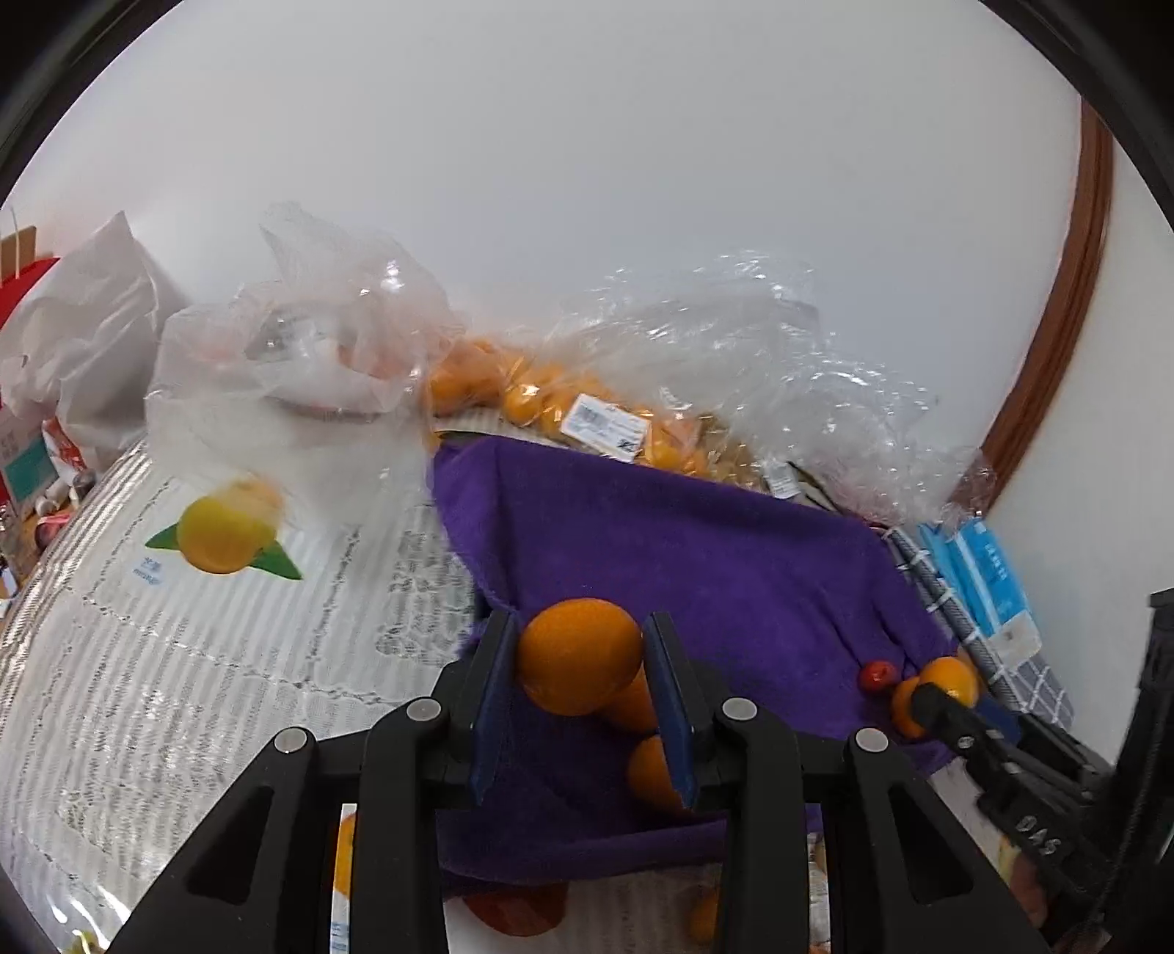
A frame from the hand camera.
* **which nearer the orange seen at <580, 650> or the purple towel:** The orange.
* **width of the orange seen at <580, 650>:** 0.034 metres.
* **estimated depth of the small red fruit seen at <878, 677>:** 0.217 metres.
